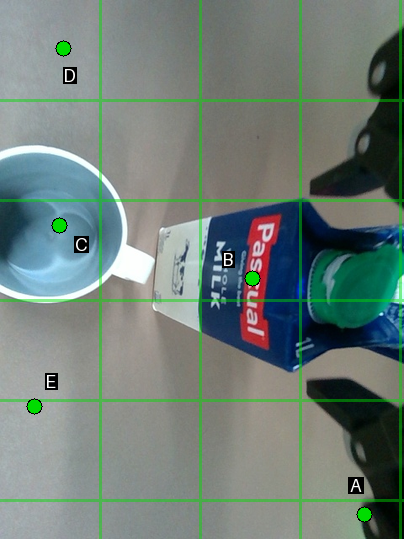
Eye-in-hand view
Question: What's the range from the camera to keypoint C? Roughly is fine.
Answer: approximately 25 centimeters

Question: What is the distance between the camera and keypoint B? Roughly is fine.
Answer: approximately 14 centimeters

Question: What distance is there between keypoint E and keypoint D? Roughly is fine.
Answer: approximately 28 centimeters

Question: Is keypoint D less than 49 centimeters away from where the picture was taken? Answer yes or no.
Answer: yes

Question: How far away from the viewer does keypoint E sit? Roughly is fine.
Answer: approximately 25 centimeters

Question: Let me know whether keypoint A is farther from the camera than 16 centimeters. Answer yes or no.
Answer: no

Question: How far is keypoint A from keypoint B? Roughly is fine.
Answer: approximately 9 centimeters

